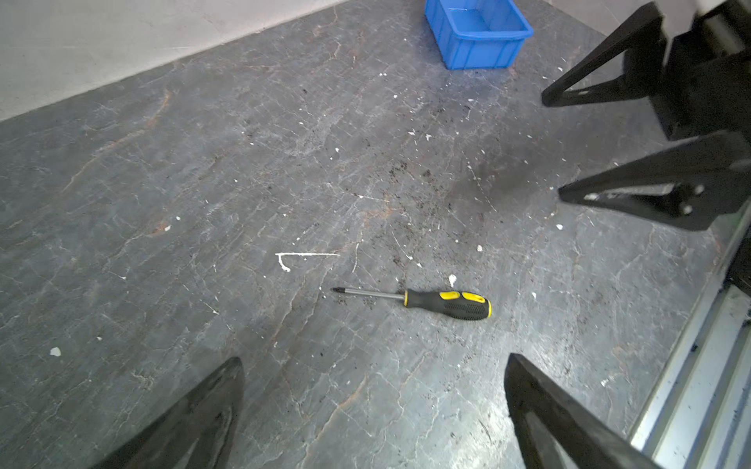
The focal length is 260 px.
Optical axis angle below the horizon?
roughly 63 degrees
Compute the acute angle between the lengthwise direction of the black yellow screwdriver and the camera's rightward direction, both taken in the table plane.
roughly 9 degrees
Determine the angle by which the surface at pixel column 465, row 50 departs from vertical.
roughly 8 degrees
